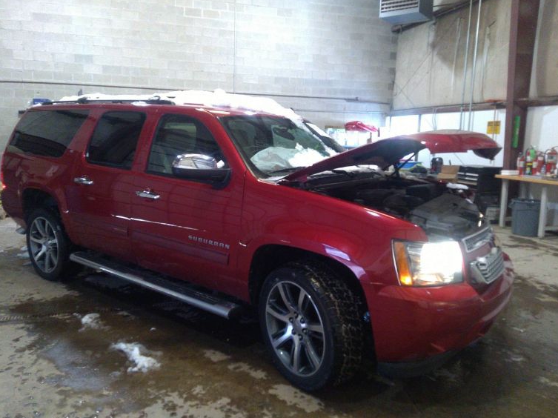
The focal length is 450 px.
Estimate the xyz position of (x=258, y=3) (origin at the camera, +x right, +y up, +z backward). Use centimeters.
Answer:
(-50, 497, -1073)

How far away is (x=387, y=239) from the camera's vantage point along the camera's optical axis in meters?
2.26

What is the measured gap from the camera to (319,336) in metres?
2.55

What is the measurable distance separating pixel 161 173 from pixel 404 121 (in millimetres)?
9458

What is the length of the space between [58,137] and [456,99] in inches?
318

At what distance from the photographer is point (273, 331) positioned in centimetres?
277

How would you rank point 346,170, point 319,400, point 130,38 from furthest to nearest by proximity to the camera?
1. point 130,38
2. point 346,170
3. point 319,400

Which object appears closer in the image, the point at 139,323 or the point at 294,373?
the point at 294,373

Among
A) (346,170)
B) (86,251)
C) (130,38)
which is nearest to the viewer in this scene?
(346,170)

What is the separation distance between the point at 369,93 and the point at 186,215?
9780mm

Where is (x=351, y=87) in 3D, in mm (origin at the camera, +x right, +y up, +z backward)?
(1906, 3202, -11682)

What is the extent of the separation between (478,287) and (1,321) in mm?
3497

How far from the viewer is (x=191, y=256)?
10.1ft

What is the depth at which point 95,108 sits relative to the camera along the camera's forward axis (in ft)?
13.0

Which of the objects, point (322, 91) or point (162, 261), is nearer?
point (162, 261)

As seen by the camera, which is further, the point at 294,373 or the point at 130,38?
the point at 130,38

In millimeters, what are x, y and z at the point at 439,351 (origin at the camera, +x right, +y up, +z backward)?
(821, -728, -2283)

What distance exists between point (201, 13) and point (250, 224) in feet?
29.9

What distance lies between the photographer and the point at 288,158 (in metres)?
3.24

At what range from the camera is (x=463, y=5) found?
9.16m

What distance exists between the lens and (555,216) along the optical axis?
7.22 metres

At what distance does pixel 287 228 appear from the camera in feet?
8.41

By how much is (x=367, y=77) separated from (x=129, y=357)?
1040 cm
